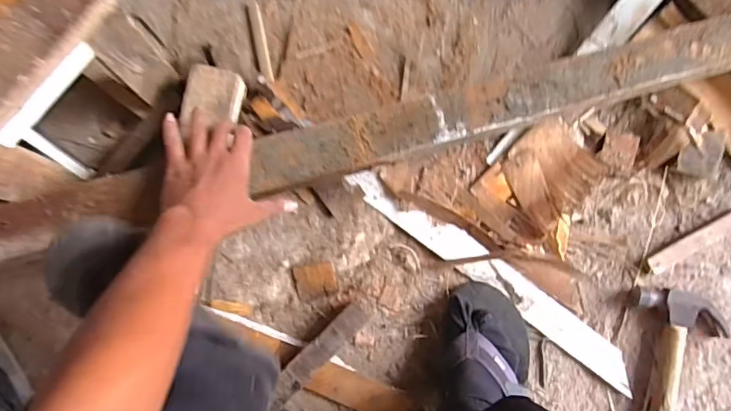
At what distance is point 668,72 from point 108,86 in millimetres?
698

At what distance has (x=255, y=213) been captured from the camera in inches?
22.40

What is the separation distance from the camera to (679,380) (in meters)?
0.66

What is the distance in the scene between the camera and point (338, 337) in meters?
0.66

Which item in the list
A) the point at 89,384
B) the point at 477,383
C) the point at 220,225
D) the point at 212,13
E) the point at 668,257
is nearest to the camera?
the point at 89,384

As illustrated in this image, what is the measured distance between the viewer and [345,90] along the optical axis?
724mm

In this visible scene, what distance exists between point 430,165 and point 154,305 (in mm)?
423

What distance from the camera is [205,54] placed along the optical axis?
2.307ft

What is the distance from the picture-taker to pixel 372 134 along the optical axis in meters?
0.59

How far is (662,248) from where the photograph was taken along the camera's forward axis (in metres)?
0.70

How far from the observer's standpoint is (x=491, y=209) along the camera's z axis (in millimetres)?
698

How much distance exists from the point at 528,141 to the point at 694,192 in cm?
25.9

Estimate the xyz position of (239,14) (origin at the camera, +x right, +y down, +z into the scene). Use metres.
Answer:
(-0.168, -0.258, 0.752)

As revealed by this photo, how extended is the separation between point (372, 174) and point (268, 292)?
20.6 cm

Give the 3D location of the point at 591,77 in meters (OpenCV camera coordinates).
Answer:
(0.265, -0.148, 0.609)

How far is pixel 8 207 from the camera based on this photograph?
572 millimetres

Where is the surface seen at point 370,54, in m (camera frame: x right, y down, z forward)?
(0.010, -0.203, 0.734)

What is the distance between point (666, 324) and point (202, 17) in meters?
0.75

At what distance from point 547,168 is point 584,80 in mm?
132

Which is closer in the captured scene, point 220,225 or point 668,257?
point 220,225

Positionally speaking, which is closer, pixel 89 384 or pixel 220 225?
pixel 89 384

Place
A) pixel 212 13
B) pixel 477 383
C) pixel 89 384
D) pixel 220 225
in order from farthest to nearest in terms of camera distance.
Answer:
1. pixel 212 13
2. pixel 477 383
3. pixel 220 225
4. pixel 89 384

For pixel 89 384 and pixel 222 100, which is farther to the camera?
pixel 222 100
